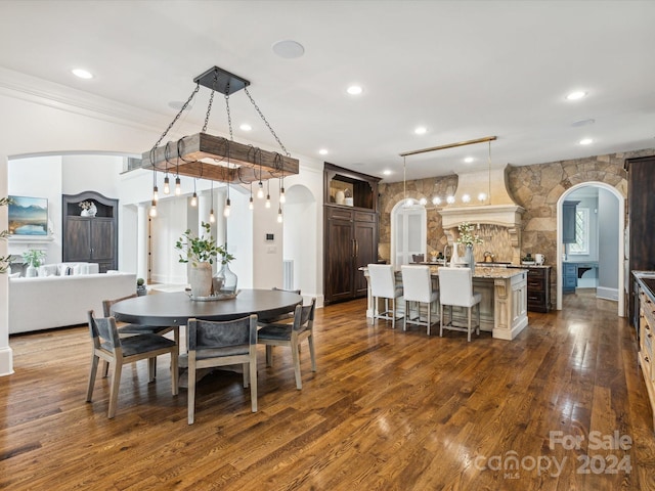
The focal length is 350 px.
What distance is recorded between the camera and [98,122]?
389cm

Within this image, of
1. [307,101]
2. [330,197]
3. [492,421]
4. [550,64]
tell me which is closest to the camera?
[492,421]

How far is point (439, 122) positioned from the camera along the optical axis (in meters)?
4.60

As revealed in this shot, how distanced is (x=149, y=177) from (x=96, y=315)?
4571 mm

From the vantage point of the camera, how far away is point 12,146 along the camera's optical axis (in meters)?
3.34

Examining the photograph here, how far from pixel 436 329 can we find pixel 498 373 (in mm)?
1719

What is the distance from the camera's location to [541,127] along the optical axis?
4754 mm

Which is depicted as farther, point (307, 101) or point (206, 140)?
point (307, 101)

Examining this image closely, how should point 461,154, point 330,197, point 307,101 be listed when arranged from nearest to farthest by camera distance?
point 307,101 < point 461,154 < point 330,197

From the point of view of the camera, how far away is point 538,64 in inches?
121

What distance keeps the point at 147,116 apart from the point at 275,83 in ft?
5.80

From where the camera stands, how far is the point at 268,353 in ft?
12.0

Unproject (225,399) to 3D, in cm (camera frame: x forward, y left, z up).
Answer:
(288, 83, -125)

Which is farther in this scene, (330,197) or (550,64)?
(330,197)

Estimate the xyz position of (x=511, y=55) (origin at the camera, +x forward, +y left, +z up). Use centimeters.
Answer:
(294, -152, 157)

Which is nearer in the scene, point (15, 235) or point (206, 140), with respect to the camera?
point (206, 140)

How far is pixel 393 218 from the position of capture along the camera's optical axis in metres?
8.98

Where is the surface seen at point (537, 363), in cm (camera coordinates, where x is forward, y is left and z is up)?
(372, -221, -124)

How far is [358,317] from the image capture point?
605 cm

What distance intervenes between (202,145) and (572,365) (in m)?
4.12

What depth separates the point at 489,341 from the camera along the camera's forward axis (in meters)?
4.59

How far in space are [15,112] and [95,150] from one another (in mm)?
715

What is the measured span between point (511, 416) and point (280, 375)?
195 centimetres
